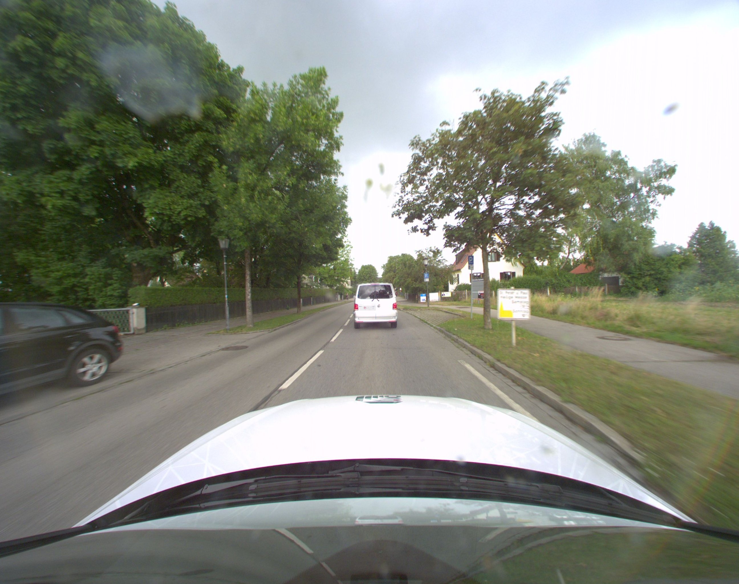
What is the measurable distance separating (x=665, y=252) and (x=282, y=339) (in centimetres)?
3570

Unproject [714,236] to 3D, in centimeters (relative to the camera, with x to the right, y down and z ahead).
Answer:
(3355, -526, 2727)

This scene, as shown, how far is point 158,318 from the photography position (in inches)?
502

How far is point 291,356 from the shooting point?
7.04 meters

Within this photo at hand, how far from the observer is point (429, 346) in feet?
25.1

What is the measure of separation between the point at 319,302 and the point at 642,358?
37097 mm

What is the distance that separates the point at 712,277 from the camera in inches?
1065

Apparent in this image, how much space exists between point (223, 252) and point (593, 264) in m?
35.1

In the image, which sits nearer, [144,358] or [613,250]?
[144,358]

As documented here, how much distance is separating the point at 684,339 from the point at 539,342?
3.68 m

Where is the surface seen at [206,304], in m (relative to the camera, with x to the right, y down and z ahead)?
(-9.80, 0.80, 16.12)

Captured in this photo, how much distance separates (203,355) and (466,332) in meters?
7.89

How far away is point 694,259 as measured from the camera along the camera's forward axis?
28801 mm

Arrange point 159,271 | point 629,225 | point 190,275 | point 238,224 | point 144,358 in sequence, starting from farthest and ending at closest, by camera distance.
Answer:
1. point 629,225
2. point 190,275
3. point 159,271
4. point 238,224
5. point 144,358

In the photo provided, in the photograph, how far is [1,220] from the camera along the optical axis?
12721 mm

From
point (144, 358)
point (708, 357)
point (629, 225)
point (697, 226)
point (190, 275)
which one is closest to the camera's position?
point (708, 357)

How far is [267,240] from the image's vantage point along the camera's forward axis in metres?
20.6

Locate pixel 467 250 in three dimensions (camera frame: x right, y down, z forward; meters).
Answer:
(3.80, -1.60, 11.35)

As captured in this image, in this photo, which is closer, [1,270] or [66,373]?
[66,373]

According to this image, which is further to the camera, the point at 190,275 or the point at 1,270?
the point at 190,275

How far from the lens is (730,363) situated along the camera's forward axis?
17.7ft

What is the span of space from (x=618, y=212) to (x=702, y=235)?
8.29m

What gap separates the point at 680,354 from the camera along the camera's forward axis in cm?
611
